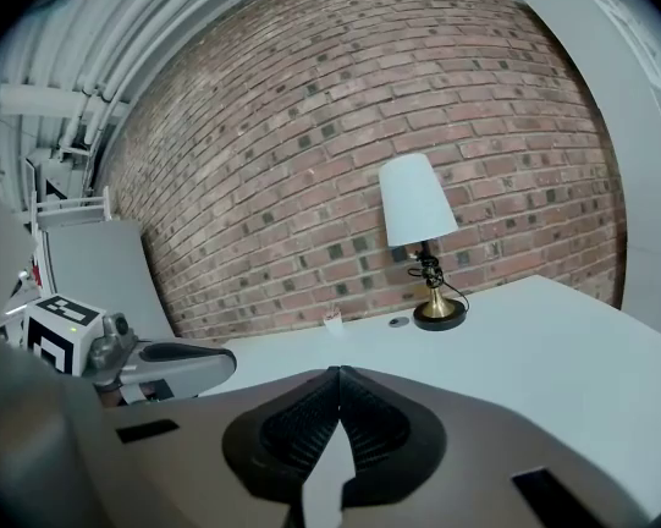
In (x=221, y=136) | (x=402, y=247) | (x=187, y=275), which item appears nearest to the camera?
(x=402, y=247)

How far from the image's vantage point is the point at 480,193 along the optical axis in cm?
41.4

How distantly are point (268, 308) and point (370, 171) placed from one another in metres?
0.58

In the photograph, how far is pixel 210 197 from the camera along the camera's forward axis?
0.65 m

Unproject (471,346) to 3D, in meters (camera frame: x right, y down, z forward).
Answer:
(0.269, 0.156, 0.280)

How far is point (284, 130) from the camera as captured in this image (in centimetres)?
52.6

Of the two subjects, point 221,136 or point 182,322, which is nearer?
point 221,136

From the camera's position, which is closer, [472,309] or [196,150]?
[472,309]

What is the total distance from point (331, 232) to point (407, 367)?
404 millimetres

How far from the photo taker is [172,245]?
762 millimetres

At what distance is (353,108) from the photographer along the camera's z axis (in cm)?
46.0

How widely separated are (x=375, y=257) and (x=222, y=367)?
1.531 ft

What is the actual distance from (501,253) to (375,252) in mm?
383

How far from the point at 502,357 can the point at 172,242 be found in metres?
1.23

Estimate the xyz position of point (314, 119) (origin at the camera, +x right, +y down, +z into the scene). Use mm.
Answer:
(-52, -448, 495)

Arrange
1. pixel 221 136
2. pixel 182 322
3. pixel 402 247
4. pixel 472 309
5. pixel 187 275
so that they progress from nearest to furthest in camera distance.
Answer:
1. pixel 472 309
2. pixel 402 247
3. pixel 221 136
4. pixel 187 275
5. pixel 182 322

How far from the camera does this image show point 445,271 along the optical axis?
480 mm

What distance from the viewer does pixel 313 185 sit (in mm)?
538

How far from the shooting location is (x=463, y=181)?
1.385ft

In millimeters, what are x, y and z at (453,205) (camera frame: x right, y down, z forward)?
(339, -165, 443)

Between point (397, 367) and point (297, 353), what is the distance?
0.961 feet

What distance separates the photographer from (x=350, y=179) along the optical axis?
1.659 feet
